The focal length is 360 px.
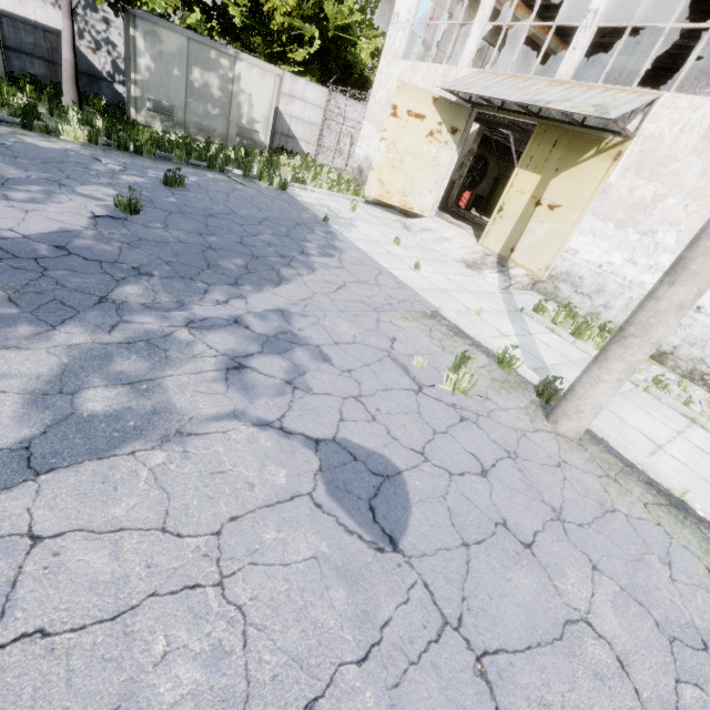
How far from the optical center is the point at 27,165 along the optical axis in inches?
268

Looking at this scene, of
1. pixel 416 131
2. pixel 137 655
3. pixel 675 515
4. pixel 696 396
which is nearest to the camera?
pixel 137 655

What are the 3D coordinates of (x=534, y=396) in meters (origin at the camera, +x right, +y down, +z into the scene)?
(2.74, 0.64, 5.43)

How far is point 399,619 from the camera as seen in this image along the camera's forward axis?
231 cm

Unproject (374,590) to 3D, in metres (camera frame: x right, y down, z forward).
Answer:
(0.13, 1.60, 2.41)

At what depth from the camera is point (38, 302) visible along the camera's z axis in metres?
3.74

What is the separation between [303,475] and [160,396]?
1.49 meters

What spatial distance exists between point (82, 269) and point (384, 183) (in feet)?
39.2

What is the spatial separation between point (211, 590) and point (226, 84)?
17977 millimetres

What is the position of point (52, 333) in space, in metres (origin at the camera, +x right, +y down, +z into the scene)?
(-2.93, -0.21, 3.44)

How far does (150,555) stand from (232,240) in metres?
5.98

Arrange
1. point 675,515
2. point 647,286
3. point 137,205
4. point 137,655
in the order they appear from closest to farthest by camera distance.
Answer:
point 137,655, point 675,515, point 137,205, point 647,286

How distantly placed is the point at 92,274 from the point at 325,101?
2066 cm

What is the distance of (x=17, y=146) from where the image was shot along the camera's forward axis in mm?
7512

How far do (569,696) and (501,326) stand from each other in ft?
20.6

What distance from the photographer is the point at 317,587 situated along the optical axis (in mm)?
2314

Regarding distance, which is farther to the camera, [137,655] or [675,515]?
[675,515]

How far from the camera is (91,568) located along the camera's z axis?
2.03m

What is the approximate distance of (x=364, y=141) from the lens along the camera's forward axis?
17.5 metres

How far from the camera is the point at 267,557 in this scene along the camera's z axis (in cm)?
237

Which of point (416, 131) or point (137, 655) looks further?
point (416, 131)

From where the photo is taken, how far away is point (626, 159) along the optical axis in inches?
362

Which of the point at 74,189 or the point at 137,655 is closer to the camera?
the point at 137,655
